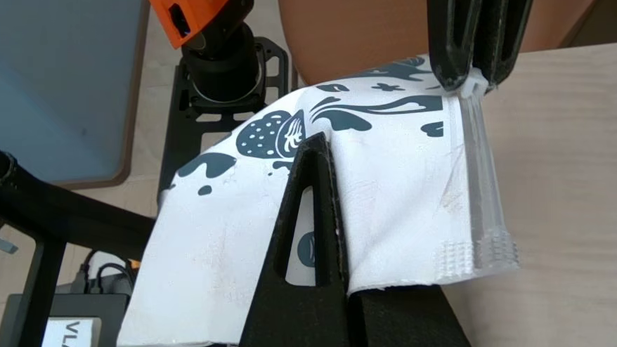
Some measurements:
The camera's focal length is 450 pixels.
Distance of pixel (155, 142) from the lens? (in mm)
1248
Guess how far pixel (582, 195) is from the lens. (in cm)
33
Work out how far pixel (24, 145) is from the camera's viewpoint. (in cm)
102
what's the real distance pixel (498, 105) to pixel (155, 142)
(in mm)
1055
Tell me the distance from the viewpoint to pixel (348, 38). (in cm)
83
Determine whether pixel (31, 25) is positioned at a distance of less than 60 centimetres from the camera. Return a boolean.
false
